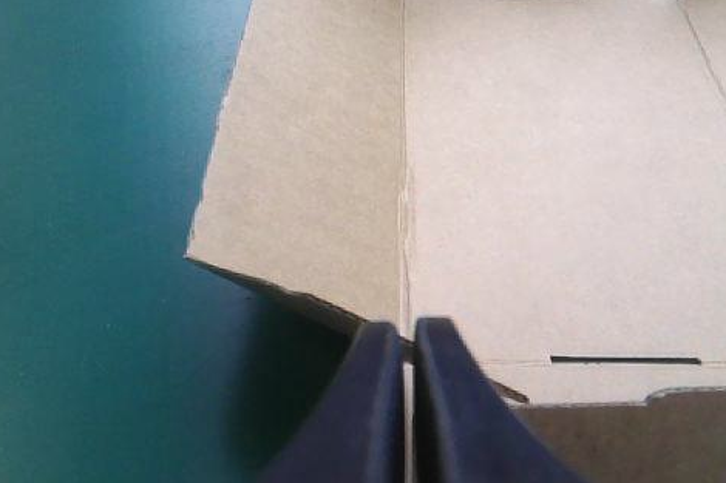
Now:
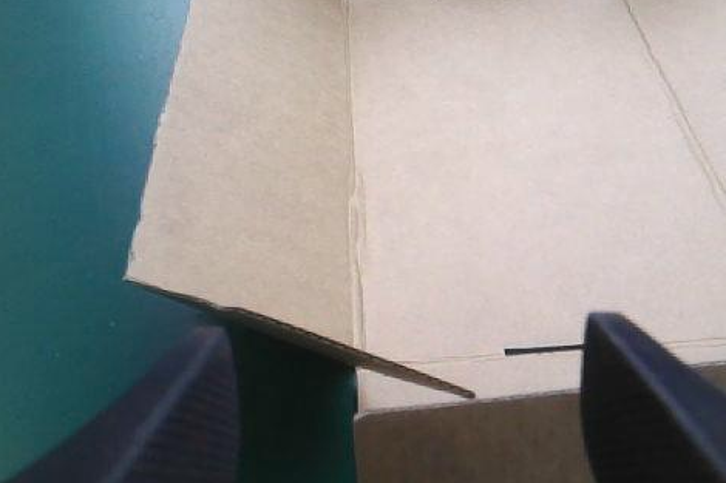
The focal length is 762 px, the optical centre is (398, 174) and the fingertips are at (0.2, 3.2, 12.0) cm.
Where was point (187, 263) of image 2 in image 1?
[244, 245]
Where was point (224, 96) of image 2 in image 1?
[284, 84]
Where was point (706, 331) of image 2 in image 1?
out of view
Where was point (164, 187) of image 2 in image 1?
[225, 169]
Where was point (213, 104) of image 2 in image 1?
[274, 91]
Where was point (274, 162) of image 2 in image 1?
[329, 152]
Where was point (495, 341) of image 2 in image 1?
[541, 348]
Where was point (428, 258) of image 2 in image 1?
[477, 259]
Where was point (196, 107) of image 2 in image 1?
[257, 93]
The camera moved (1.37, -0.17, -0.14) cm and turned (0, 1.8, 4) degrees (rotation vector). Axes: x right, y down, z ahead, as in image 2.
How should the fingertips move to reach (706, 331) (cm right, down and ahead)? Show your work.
Match in image 1: out of view, so can't triangulate
Estimated depth ≈ 32.1 cm
Right of the camera ≈ 12.8 cm
Down from the camera ≈ 6.5 cm
Offset = (right, down, depth) - fingertips = (12.8, 6.5, 32.1) - (0.2, 3.2, 12.0) = (12.6, 3.3, 20.1) cm
Is that point where the fingertips would close? no
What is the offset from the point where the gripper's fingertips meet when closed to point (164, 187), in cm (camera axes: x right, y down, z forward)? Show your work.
Match in image 1: (225, 169)
Lens distortion: small
Without the rotation = (225, 169) rotated by (0, -1.8, -4) degrees = (200, 182)
Shift in x = 200 - 164 = 36 px
Pixels from centre = 200 - 398 = -198 px
Depth = (focal length * move right - pixels from centre * move ahead) / shift = (762 * 1.37 - (-198) * (-0.14)) / 36 = (1043.94 - 27.72) / 36 = 1016.22 / 36 = 28.2 cm
Right of the camera = (x - centre x) * depth / focal length = (164 - 398) * 28.2 / 762 = -8.7 cm
Down from the camera = (y - centre y) * depth / focal length = (187 - 174) * 28.2 / 762 = 0.5 cm
Offset = (right, down, depth) - fingertips = (-8.7, 0.5, 28.2) - (0.2, 3.2, 12.0) = (-8.9, -2.7, 16.2) cm
Is that point where the fingertips would close? no
